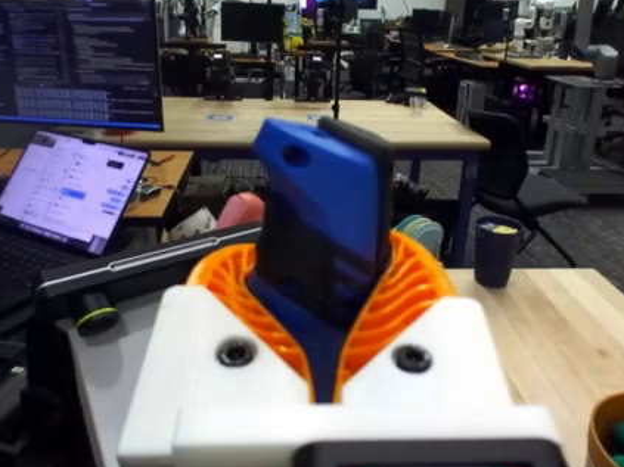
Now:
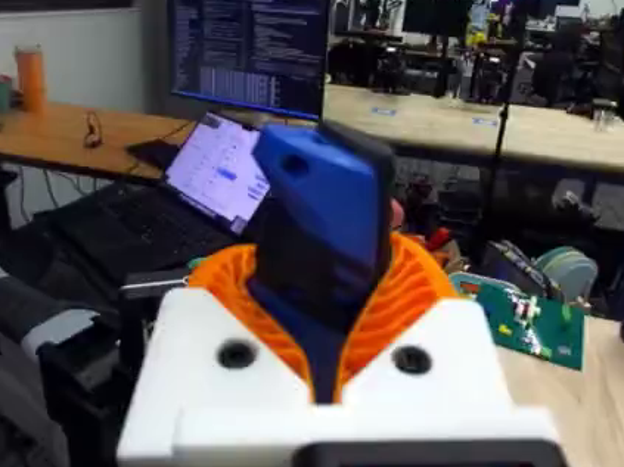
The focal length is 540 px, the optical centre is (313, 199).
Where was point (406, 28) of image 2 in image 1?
[225, 37]
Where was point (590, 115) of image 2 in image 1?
[406, 102]
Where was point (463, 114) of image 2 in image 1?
[297, 112]
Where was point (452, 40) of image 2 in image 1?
[273, 45]
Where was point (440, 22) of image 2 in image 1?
[259, 29]
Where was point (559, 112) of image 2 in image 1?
[380, 103]
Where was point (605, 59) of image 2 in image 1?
[407, 54]
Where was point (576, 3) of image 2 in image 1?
[373, 6]
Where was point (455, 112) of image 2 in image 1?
[288, 112]
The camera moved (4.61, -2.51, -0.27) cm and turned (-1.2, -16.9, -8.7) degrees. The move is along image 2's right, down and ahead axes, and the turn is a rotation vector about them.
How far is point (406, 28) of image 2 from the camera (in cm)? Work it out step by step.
Same point in image 1: (225, 37)
Lens distortion: small
Corrected for the turn = (225, 37) rotated by (1.2, 16.9, 8.7) degrees = (412, 25)
Parallax in x = 412 - 406 = 6 px, too small to triangulate
Depth by eye ~ 466.1 cm
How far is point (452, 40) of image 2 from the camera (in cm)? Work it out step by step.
Same point in image 1: (273, 45)
Lens distortion: small
Corrected for the turn = (273, 45) rotated by (1.2, 16.9, 8.7) degrees = (460, 36)
Parallax in x = 460 - 452 = 8 px, too small to triangulate
Depth by eye ~ 454.6 cm
